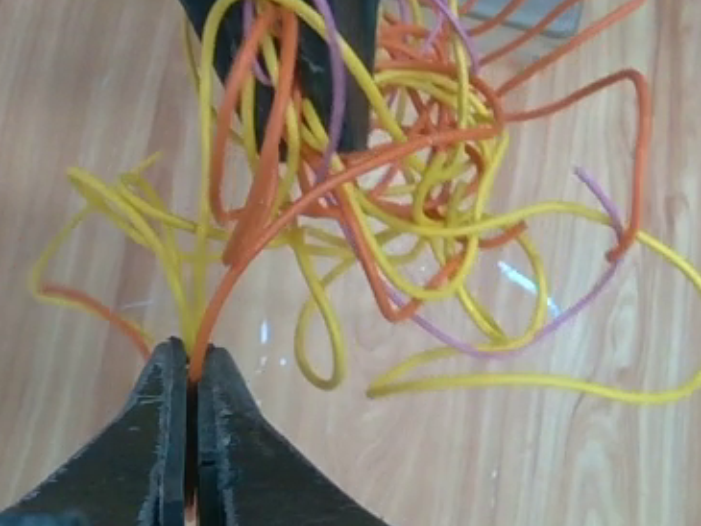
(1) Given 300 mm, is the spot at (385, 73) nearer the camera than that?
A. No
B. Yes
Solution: B
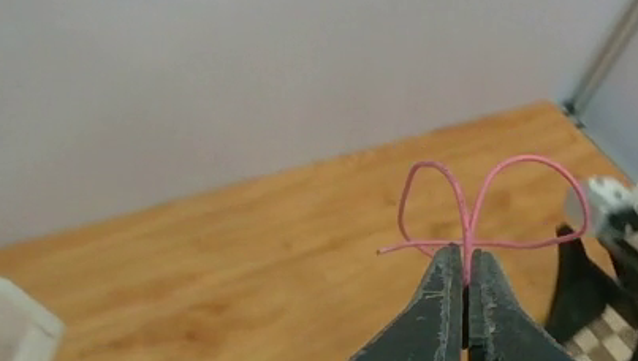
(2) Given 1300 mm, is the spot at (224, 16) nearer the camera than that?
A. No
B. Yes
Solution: B
